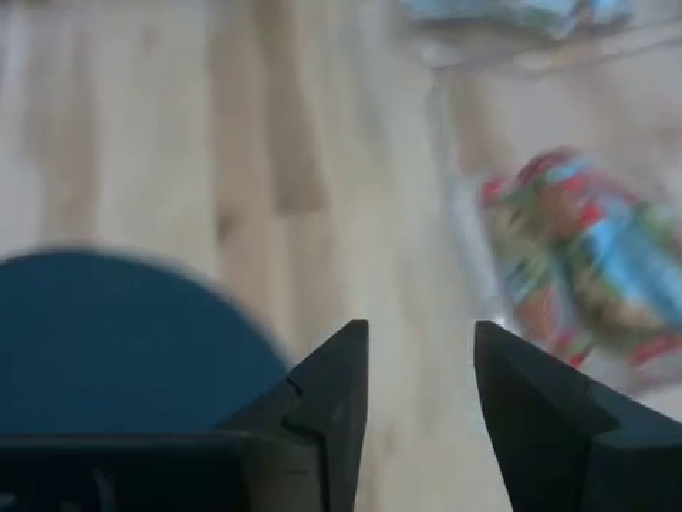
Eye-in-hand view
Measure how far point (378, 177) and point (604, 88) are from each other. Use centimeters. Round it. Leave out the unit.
18
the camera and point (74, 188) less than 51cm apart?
yes
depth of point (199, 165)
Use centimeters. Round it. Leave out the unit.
35
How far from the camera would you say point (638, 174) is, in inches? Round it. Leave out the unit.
12
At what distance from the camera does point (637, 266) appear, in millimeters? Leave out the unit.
246
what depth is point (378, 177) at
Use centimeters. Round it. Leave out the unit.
33
